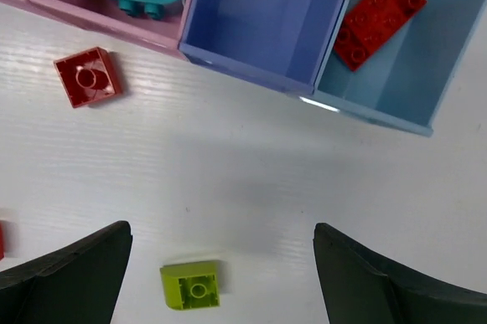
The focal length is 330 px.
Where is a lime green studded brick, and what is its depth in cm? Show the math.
Pixel: (189, 284)
Edges: (164, 289), (217, 283)
Span in the image = sqrt((217 - 164)^2 + (289 - 283)^2) = 53 px
Physical span ≈ 4.4 cm
Distance = focal length * physical span / span in the image = 330 * 4.4 / 53 = 27.4 cm
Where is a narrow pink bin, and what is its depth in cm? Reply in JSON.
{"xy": [85, 14], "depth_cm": 15.9}
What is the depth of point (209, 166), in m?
0.26
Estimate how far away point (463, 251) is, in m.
0.29
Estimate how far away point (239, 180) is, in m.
0.26
